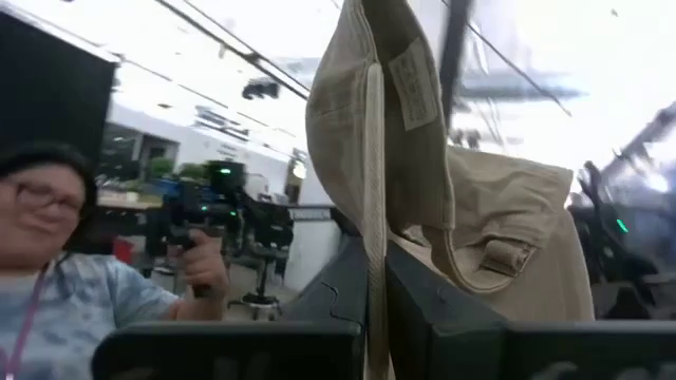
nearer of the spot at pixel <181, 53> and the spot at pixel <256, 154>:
The spot at pixel <181, 53>
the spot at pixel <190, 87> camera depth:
4.20 m
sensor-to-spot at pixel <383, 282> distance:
0.09 m
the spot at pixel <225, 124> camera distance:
4.48 m
